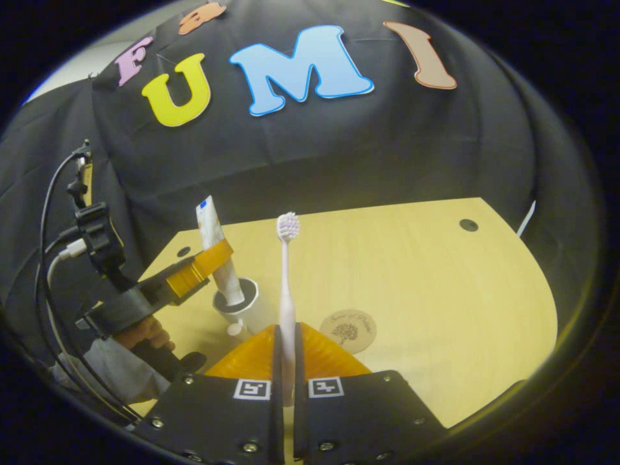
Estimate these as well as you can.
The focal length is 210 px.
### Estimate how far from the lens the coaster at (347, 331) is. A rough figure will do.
About 11 in

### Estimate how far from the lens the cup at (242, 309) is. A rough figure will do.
About 10 in

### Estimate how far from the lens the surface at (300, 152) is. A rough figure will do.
About 21 in

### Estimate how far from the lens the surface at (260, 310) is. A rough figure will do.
About 11 in

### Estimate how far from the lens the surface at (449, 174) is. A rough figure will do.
About 19 in

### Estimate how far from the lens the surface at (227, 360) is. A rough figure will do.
About 3 in

